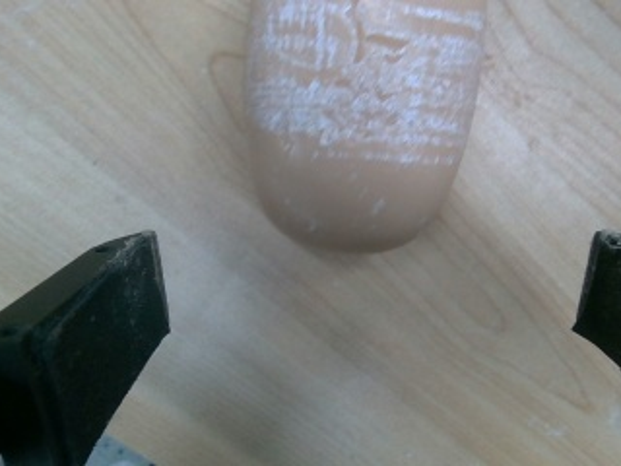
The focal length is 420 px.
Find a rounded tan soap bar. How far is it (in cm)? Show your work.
Pixel: (365, 66)
Opposite edges: (251, 125), (470, 125)
Span in the image = 470 - 251 = 219 px
Physical span ≈ 5.3 cm
Depth = focal length · physical span / span in the image = 420 · 5.3 / 219 = 10.2 cm
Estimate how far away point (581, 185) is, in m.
0.130
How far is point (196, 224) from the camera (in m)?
0.131
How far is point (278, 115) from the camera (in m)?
0.097
